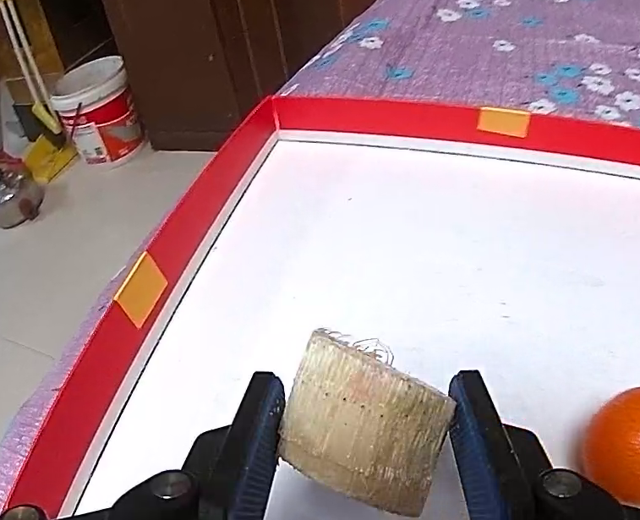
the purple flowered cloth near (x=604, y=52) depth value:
35.2 cm
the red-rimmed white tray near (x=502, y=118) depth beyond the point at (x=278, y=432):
13.3 cm
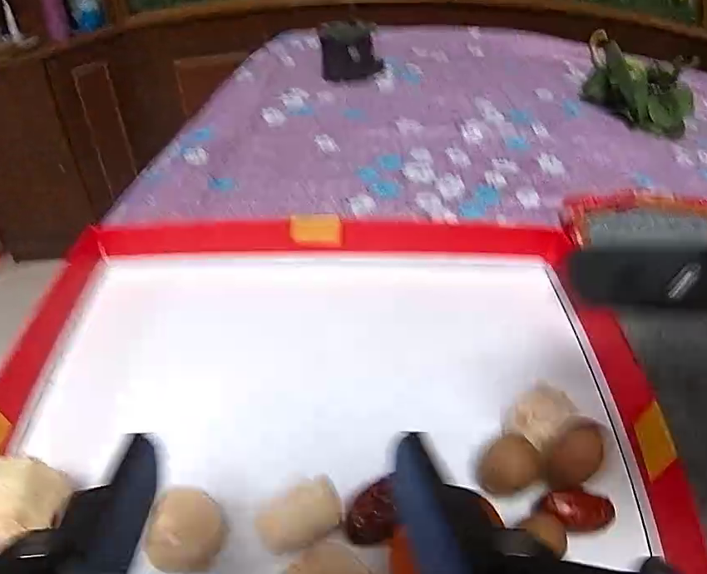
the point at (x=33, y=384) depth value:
19.4 cm
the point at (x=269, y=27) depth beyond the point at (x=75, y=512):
117.8 cm
